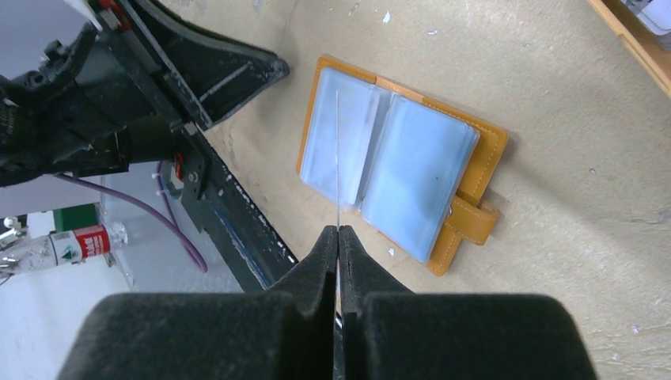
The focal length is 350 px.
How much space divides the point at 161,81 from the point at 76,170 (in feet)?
0.757

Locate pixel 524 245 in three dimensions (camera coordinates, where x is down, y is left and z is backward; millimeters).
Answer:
(28, -103, -194)

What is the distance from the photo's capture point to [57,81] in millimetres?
215

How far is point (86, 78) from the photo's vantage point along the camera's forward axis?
22.0cm

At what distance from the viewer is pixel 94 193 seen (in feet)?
3.322

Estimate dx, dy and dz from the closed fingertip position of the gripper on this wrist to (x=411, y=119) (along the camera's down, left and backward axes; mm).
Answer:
(-63, -44, -63)

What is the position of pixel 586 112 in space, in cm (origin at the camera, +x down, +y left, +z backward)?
(-4.0, -11.7, -16.2)

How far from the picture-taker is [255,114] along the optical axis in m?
0.350

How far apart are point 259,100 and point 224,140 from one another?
0.292 ft

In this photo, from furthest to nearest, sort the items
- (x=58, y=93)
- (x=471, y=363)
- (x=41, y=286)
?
(x=41, y=286)
(x=58, y=93)
(x=471, y=363)

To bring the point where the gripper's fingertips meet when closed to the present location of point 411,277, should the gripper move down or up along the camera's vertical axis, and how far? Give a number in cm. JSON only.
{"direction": "down", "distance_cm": 4.5}

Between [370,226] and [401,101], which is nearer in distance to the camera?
[401,101]

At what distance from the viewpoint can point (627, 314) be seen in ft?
0.547

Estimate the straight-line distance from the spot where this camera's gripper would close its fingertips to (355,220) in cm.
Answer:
13.2

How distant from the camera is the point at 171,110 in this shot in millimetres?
241

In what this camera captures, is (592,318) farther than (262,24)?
No

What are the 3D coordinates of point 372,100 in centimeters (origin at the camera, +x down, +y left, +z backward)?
(-6.5, -2.1, -23.4)

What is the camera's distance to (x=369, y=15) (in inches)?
9.23

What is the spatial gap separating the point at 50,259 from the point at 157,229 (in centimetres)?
25.7

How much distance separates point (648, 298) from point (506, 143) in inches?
3.87

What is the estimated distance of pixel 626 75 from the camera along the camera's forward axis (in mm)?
150

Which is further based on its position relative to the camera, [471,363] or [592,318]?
[592,318]

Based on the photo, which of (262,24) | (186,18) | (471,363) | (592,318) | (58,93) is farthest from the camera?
(186,18)

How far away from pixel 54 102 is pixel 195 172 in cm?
22.6

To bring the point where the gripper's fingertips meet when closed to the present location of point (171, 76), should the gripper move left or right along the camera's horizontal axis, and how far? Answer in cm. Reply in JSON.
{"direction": "left", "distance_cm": 11.5}

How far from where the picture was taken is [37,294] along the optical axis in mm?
2358

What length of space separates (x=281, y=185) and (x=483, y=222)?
0.683 feet
